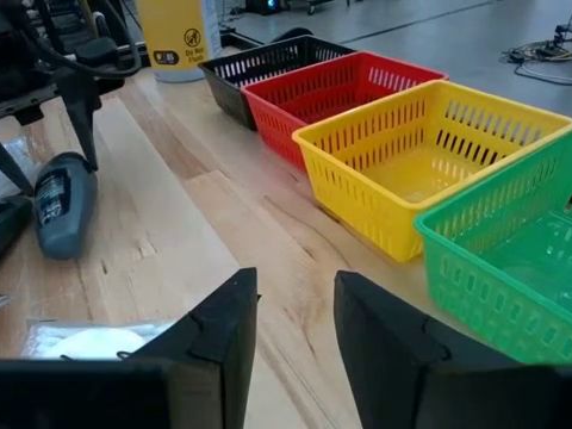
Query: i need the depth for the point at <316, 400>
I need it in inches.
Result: about 7 inches
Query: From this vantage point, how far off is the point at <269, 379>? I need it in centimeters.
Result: about 19 centimeters
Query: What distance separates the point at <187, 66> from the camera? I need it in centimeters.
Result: about 54 centimeters
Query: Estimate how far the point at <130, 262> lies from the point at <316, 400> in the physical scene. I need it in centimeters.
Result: about 16 centimeters
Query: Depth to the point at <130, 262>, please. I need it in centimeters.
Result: about 27 centimeters
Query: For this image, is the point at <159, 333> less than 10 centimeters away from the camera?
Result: nope
